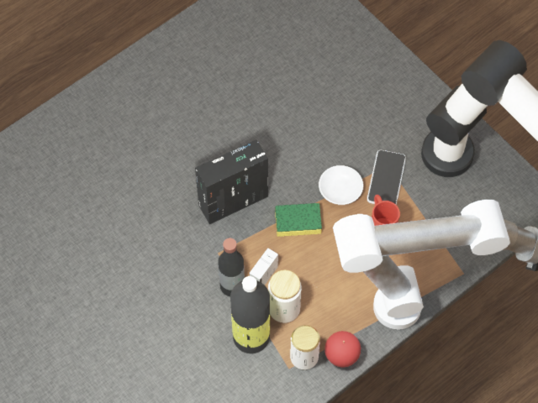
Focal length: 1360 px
Q1. Tell me the depth offset from the spot at [282, 213] to the spot at [449, 20]. No need to be exact.
A1. 1.1 metres more distance.

Q2. how far away is the bowl near [340, 185] from the camera in this shot
No need to be exact.
A2. It's 3.4 metres away.

Q3. Checking: how far is the box near [265, 267] from the sponge near [298, 219]? No need to be exact.
A3. Around 0.2 metres, point to point.

Q4. What is the true 3D distance from the bowl near [340, 185] to the spot at [282, 213]? No need to be exact.
A4. The distance is about 0.2 metres.

Q5. what is distance of the phone near [387, 176] to the camera
No need to be exact.
A5. That's 3.4 metres.

Q6. Say the depth of the sponge near [298, 219]. No need to be exact.
A6. Roughly 3.3 metres.

